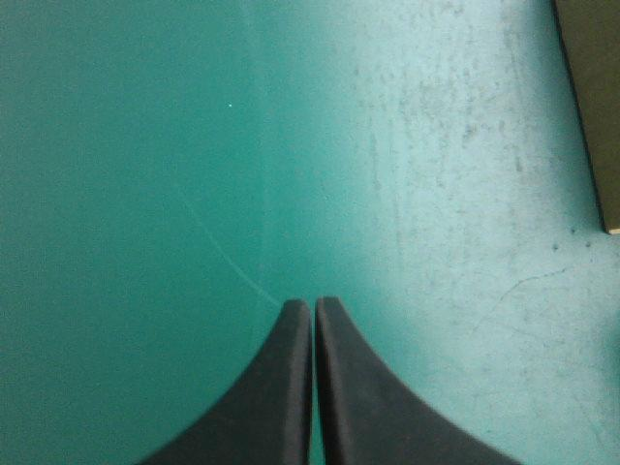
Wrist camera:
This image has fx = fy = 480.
Query: The point at x=585, y=150 is how far from the camera? Roughly is fine.
Result: 26 centimetres
Query: What distance is the point at x=445, y=70 from the camera at? Roughly is fine.
Result: 28 centimetres
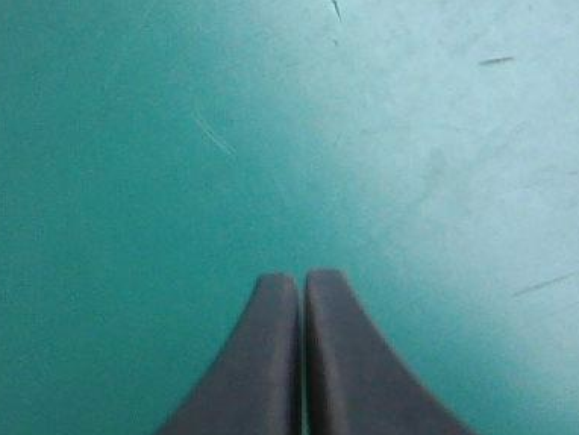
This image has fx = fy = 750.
Query: The point at x=170, y=102 is how far from the camera? Roughly is fine.
Result: 22 centimetres
Query: What distance is the point at x=487, y=15 from the camera at? Roughly is fine.
Result: 21 centimetres
